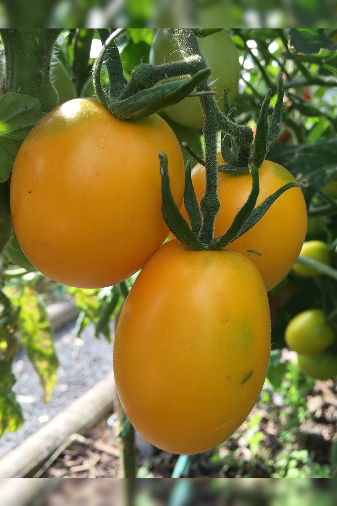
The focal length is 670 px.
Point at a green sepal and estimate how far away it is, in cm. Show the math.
Position in the image: (156, 97)
Opposite edges: (113, 115), (209, 74)
Span in the image = sqrt((209 - 113)^2 + (115 - 74)^2) = 104 px
True span: about 3.7 cm
Distance from the camera = focal length * true span / span in the image = 670 * 3.7 / 104 = 23.8 cm
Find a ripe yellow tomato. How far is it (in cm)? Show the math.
Position in the image: (192, 348)
Opposite edges: (176, 452), (207, 252)
Span in the image = sqrt((207 - 176)^2 + (452 - 252)^2) = 202 px
True span: about 7.5 cm
Distance from the camera = focal length * true span / span in the image = 670 * 7.5 / 202 = 24.9 cm
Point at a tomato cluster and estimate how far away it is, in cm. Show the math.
Position in the image: (175, 283)
Opposite edges: (66, 104), (245, 417)
Span in the image = sqrt((245 - 66)^2 + (417 - 104)^2) = 361 px
True span: about 13.3 cm
Distance from the camera = focal length * true span / span in the image = 670 * 13.3 / 361 = 24.7 cm
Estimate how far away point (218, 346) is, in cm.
24.0
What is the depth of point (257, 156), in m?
0.28
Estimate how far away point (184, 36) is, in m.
0.26
